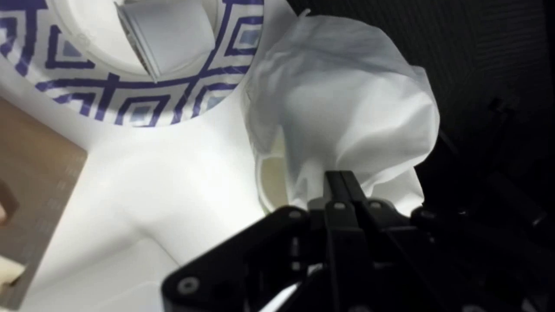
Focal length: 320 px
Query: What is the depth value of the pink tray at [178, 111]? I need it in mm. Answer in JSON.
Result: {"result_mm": null}
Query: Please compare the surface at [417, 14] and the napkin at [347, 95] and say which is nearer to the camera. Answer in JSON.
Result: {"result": "napkin at [347, 95]"}
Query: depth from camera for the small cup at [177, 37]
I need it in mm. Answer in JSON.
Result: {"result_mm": 188}
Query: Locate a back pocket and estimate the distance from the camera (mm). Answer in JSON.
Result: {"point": null, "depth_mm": null}
